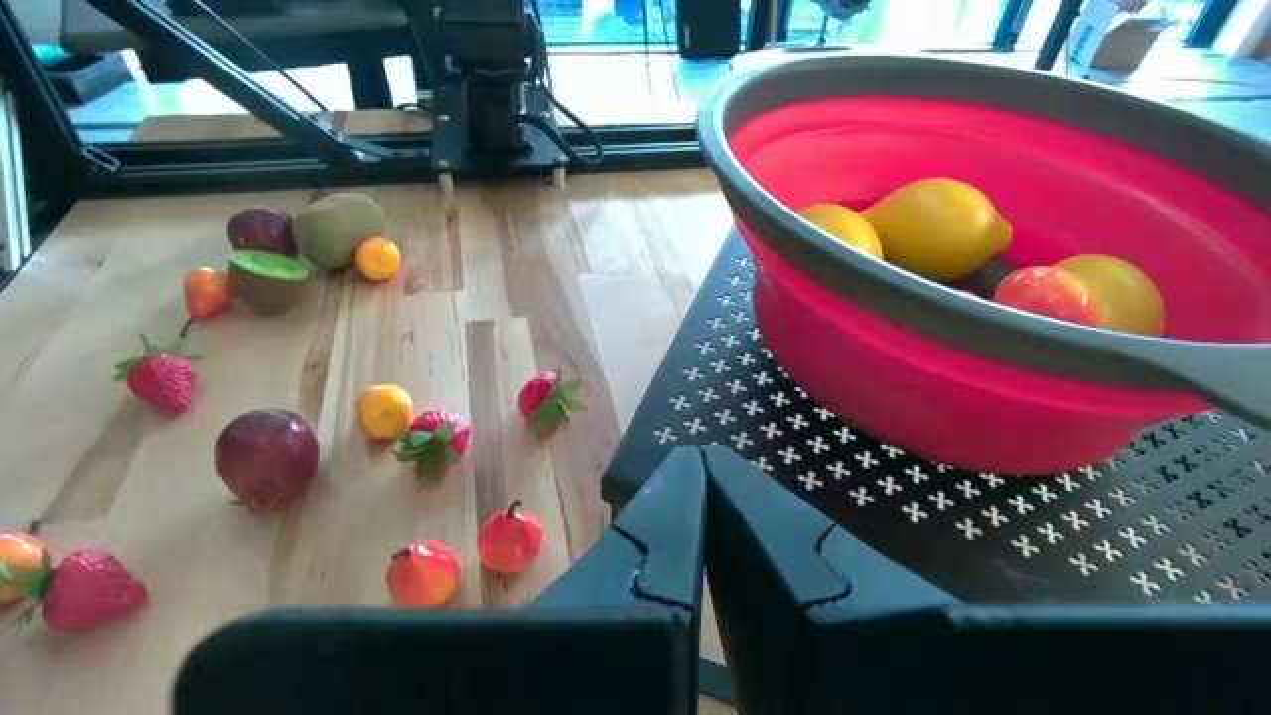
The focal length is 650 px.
Would moving the gripper rightward in the image take it from the strawberry @ <161, 376> toward the small orange fruit @ <386, 408>?
yes
If this image had been mistakenly mirrored left-to-right, on which side of the strawberry @ <161, 376> would the small orange fruit @ <386, 408> appear, right or left?
left
